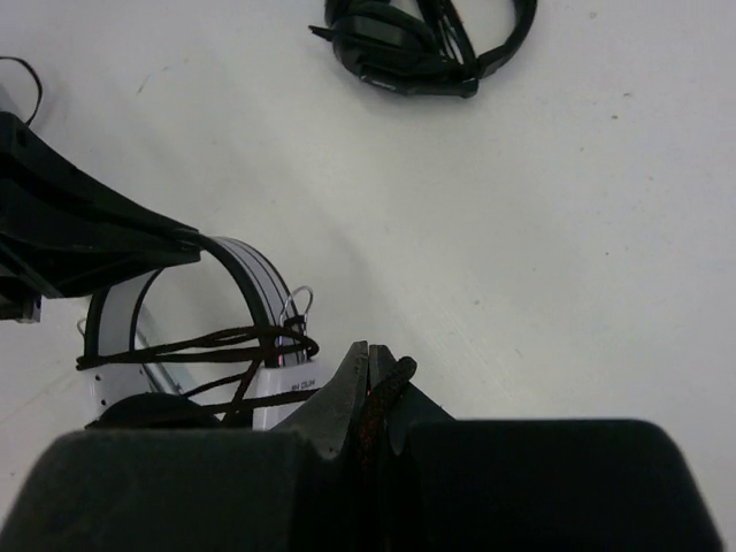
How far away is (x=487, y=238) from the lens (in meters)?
0.440

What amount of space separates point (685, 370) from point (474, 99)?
1.094 ft

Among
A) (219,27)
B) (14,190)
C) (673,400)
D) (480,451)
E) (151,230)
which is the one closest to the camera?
(480,451)

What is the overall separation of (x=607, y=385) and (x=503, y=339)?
0.109 meters

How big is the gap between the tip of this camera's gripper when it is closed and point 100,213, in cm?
17.7

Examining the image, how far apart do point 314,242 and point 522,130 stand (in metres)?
0.234

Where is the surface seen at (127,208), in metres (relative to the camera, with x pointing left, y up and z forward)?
(0.137, 0.039, 0.249)

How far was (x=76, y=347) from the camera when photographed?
436 mm

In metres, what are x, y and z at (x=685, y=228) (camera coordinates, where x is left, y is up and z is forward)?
(-0.306, 0.050, 0.438)

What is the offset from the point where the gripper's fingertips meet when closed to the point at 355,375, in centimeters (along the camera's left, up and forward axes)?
(0.2, 0.0, -3.8)

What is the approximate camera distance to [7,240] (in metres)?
0.194

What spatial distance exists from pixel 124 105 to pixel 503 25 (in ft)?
1.288

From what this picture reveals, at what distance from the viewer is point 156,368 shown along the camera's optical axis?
438 mm

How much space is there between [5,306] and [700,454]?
0.558 meters

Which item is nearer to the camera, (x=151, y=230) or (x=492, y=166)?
(x=151, y=230)

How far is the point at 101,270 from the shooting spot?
25.9cm

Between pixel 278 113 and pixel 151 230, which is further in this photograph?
pixel 278 113

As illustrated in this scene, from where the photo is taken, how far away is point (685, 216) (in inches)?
17.27

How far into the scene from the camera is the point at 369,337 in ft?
1.428

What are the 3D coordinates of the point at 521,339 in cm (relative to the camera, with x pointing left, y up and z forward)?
(-14.2, -5.8, 43.3)

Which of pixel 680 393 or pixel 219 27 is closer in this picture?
pixel 680 393

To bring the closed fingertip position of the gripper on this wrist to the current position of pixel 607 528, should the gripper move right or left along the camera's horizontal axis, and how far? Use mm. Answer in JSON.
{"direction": "right", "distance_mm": 18}

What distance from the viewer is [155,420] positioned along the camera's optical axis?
0.897 ft

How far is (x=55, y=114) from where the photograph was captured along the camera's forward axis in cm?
45.7

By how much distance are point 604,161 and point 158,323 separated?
0.467m

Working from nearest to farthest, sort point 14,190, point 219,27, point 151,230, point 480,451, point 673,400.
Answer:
1. point 480,451
2. point 14,190
3. point 151,230
4. point 673,400
5. point 219,27

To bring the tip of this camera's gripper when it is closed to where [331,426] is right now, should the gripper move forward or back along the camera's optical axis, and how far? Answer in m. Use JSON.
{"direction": "back", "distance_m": 0.069}
